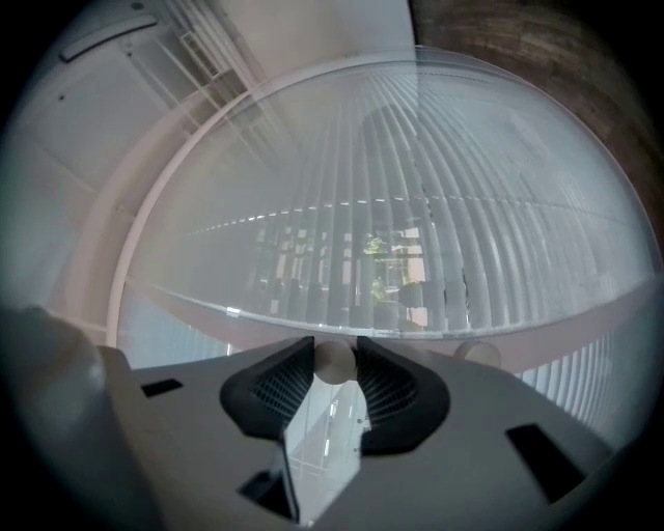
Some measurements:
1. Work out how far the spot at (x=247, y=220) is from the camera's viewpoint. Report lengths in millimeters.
approx. 239 millimeters
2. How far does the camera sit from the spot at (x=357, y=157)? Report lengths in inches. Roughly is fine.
approx. 9 inches
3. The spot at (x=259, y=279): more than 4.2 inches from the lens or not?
yes
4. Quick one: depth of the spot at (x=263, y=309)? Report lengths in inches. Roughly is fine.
approx. 7 inches
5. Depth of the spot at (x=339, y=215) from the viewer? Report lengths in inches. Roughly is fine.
approx. 7 inches
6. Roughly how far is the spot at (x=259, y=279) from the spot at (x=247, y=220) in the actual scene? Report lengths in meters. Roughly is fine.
approx. 0.12 meters
